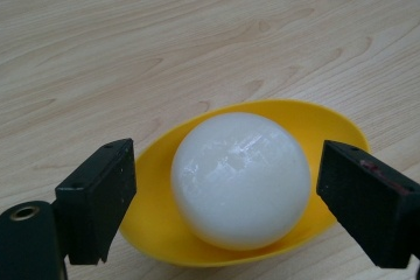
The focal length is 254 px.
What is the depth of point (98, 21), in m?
0.26
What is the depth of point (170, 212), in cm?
13.5
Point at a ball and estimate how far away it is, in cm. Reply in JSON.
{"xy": [241, 178], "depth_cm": 11.0}
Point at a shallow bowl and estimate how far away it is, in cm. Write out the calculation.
Pixel: (328, 125)
Endpoints: (228, 107), (258, 258)
Span in pixels = √((258 − 228)² + (258 − 107)²) = 154 px
True span ≈ 7.6 cm
Depth = focal length × true span / span in pixels = 254 × 7.6 / 154 = 12.5 cm
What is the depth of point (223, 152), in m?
0.12
